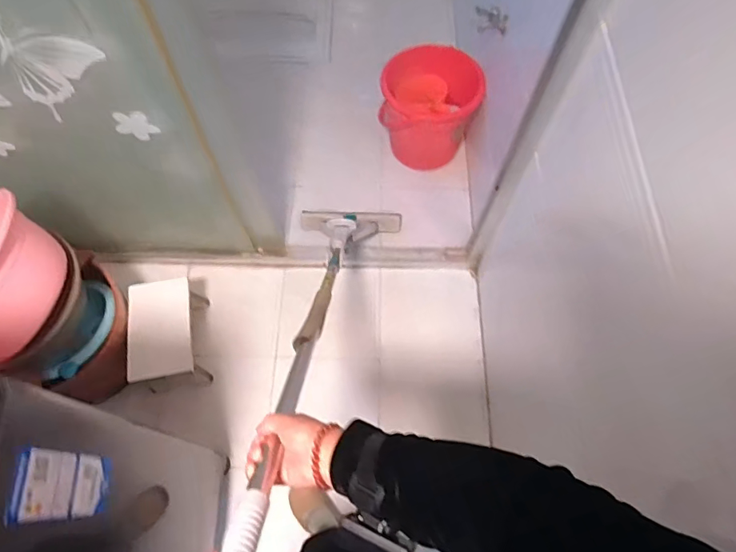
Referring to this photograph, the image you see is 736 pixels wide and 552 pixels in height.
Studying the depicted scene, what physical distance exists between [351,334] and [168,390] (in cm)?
55.3

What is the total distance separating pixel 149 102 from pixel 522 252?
0.915 metres

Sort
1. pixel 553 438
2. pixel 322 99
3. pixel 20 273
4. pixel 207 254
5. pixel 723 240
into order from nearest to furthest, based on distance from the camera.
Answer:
pixel 723 240 < pixel 553 438 < pixel 20 273 < pixel 207 254 < pixel 322 99

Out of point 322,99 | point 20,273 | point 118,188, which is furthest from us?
point 322,99

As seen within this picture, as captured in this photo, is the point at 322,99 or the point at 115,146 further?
the point at 322,99

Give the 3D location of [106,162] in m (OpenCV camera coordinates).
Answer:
(-0.723, -0.316, 1.310)

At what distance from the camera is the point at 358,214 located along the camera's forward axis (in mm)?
1590

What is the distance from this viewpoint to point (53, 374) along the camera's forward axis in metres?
1.129

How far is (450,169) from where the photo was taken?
170.3cm

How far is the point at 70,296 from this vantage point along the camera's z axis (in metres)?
1.061

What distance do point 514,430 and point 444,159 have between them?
1029mm

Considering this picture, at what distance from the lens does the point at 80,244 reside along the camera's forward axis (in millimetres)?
1472

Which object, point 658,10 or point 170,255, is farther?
point 170,255

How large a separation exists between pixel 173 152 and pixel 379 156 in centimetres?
75.9

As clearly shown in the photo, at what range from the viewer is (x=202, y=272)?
4.921ft

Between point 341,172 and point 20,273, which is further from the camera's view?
point 341,172

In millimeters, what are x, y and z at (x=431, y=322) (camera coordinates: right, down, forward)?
(196, 141, 1458)

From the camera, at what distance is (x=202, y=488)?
1.258m

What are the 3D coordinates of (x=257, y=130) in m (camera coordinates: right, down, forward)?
(-0.409, -0.539, 1.747)

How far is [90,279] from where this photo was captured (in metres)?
1.217

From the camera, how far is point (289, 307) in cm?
148.9

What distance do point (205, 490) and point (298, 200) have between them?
0.931m

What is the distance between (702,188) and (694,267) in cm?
10.0
